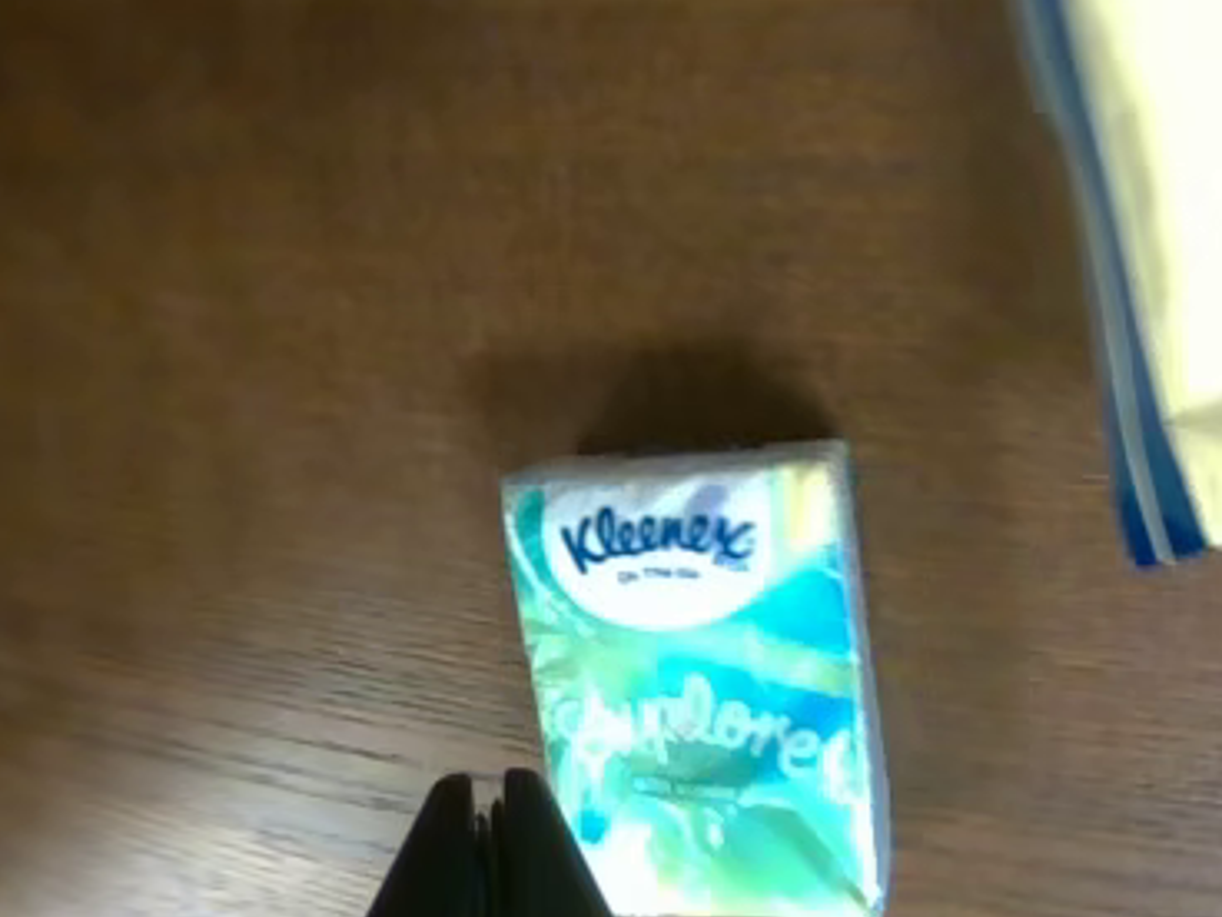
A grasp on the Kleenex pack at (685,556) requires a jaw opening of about 51 millimeters.
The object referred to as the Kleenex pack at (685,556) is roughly 73 millimeters long.
